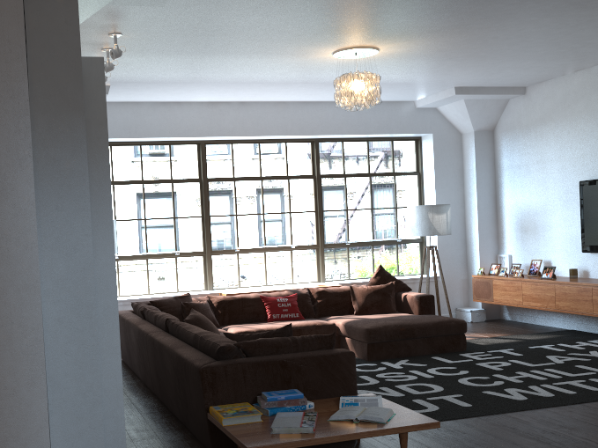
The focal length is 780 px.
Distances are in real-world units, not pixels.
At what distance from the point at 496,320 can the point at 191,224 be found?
4251mm

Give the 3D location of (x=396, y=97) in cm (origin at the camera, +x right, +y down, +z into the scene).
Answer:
(125, -163, 1025)

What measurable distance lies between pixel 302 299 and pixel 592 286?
122 inches

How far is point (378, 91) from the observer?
290 inches

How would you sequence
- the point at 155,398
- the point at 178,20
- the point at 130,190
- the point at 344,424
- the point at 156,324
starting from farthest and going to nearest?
the point at 130,190 > the point at 156,324 > the point at 155,398 > the point at 178,20 > the point at 344,424

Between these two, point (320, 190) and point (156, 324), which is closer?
point (156, 324)

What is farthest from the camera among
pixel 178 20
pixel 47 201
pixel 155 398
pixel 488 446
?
pixel 155 398

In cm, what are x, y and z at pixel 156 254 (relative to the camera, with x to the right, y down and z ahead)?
(-180, 39, 975)

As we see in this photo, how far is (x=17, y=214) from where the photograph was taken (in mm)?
2491

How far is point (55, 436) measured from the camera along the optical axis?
12.2 feet

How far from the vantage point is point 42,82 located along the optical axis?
3.75 metres

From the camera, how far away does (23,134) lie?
98.6 inches

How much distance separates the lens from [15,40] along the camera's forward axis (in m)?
2.50

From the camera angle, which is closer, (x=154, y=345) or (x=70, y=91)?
(x=70, y=91)

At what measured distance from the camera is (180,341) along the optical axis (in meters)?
5.84

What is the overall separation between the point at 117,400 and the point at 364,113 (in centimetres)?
674

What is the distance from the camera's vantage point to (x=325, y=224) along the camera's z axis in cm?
1058

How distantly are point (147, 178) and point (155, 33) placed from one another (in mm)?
3715

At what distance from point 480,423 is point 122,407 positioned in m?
2.38

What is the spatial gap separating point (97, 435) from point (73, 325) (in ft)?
1.85

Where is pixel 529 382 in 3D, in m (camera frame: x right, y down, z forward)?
(1.89, 1.30, 6.49)

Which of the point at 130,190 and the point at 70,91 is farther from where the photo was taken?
the point at 130,190

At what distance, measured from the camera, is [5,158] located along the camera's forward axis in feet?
8.15
